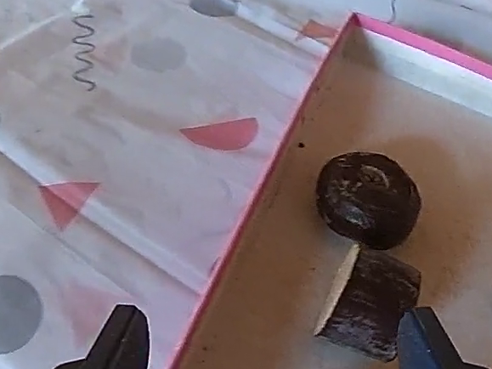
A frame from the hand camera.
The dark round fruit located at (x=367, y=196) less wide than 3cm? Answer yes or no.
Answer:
no
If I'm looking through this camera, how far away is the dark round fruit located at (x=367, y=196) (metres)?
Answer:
0.207m.
